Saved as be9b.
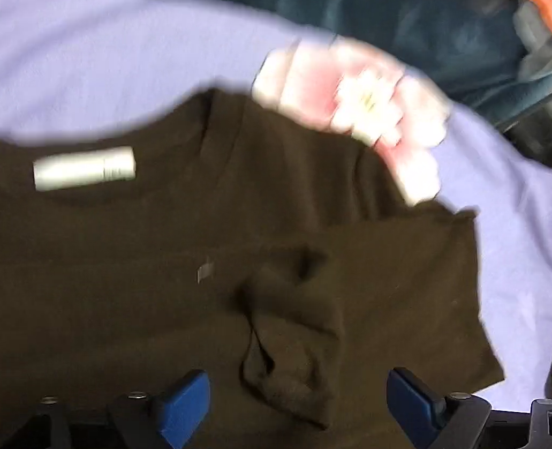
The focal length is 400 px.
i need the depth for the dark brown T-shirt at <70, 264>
0.168 m.
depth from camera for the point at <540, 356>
0.285 m.
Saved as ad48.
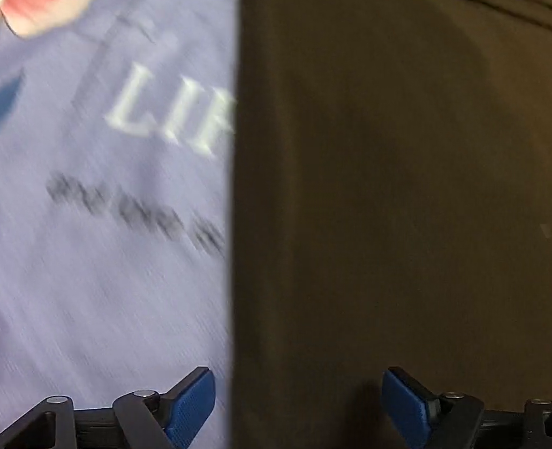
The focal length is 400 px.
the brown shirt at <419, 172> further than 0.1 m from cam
Yes.
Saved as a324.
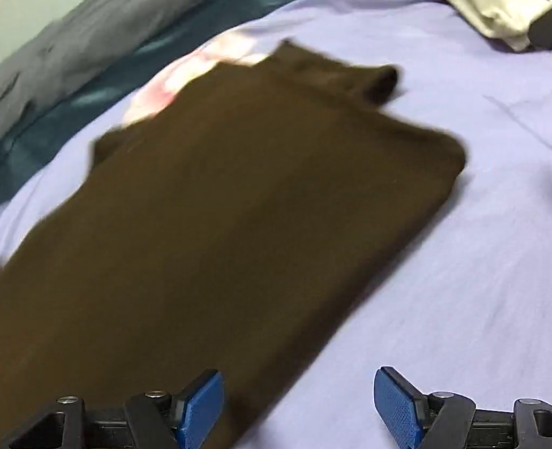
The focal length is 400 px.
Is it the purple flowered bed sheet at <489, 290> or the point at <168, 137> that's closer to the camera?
The purple flowered bed sheet at <489, 290>.
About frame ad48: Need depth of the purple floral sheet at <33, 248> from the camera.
0.145 m.
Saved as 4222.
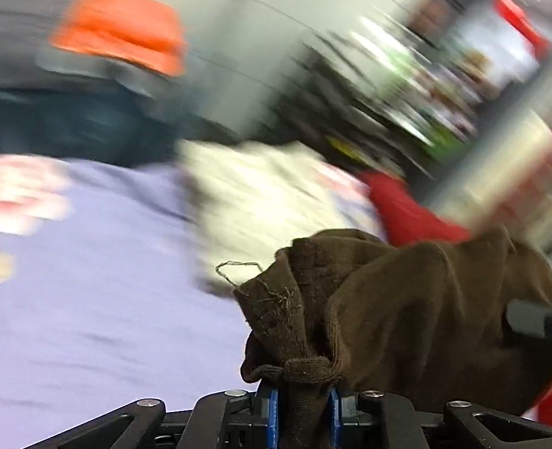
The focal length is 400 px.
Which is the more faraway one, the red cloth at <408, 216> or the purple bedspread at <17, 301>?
The red cloth.
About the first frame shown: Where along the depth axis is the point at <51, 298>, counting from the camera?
0.160 m.
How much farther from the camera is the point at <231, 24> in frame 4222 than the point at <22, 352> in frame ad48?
1.209 m.
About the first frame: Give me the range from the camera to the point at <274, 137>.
0.228 m.
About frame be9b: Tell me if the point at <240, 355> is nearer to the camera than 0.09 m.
No.
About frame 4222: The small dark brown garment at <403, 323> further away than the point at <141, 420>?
Yes.
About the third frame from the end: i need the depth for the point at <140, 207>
0.161 m.
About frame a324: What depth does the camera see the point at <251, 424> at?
0.160 m.
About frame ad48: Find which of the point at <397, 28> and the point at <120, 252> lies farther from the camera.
The point at <397, 28>.
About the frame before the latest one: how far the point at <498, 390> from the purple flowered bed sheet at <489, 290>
0.047 m.
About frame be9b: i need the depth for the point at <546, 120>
1.012 m.
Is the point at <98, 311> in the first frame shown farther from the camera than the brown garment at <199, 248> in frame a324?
No.
